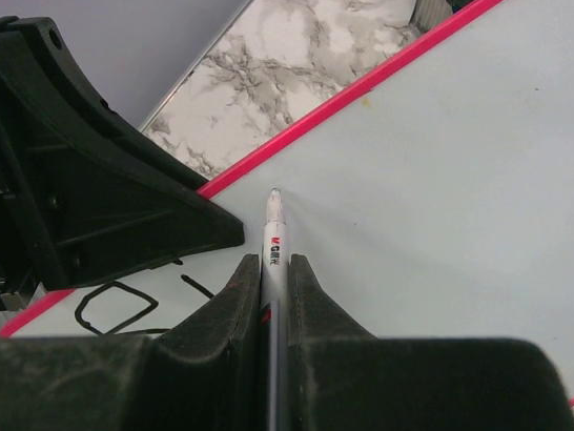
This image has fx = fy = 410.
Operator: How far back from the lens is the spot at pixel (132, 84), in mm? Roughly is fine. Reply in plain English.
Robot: Roughly 569 mm from the viewpoint.
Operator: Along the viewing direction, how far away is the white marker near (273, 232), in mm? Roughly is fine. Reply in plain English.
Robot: Its depth is about 151 mm.
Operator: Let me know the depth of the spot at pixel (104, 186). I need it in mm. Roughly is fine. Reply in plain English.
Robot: Roughly 161 mm.
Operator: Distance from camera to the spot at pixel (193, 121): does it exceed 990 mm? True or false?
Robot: False
